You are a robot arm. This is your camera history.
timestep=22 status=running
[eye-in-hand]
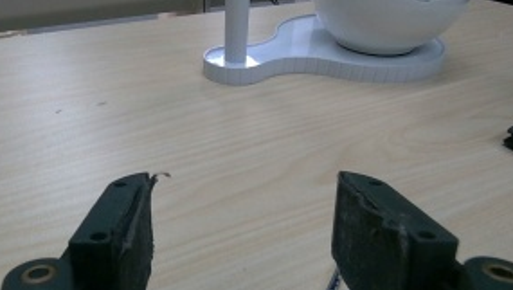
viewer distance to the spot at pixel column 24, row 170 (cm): 22
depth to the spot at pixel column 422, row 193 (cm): 24
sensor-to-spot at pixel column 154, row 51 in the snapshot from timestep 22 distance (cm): 40
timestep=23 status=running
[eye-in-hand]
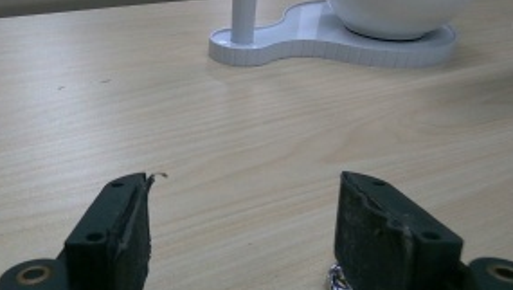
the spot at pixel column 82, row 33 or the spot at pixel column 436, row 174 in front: spot at pixel column 436, row 174
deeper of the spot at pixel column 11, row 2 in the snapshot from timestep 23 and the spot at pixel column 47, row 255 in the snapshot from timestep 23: spot at pixel column 11, row 2 in the snapshot from timestep 23
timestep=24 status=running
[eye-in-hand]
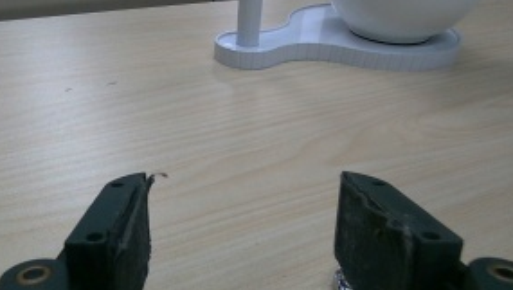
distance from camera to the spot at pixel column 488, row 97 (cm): 33
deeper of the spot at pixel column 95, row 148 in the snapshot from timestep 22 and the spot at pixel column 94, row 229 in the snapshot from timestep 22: spot at pixel column 95, row 148 in the snapshot from timestep 22
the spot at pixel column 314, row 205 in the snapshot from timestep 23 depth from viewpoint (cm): 20
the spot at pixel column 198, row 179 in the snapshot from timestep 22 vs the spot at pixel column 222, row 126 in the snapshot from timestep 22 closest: spot at pixel column 198, row 179 in the snapshot from timestep 22
